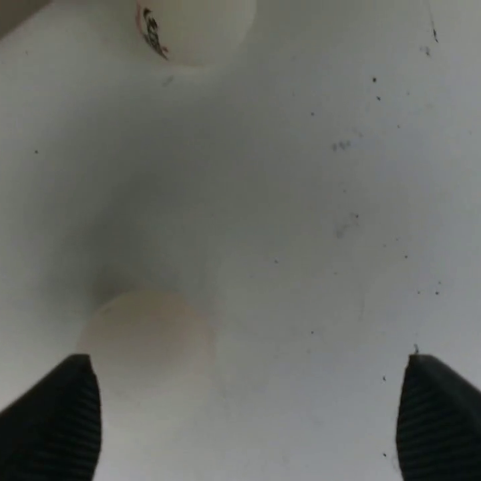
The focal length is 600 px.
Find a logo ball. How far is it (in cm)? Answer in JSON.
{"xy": [192, 26], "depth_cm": 18.2}
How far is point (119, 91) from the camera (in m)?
0.204
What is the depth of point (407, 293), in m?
0.219
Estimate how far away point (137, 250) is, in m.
0.197
